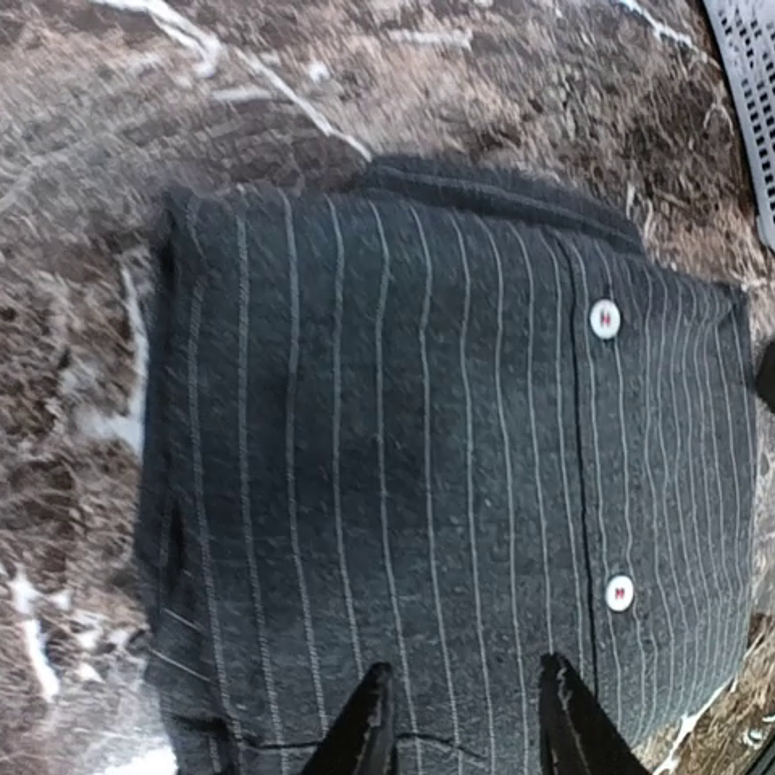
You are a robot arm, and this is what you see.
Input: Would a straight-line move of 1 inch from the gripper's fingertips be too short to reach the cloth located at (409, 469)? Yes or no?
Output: yes
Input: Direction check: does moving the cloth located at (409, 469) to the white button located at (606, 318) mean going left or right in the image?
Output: right
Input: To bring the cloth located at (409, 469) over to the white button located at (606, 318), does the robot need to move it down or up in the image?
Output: up
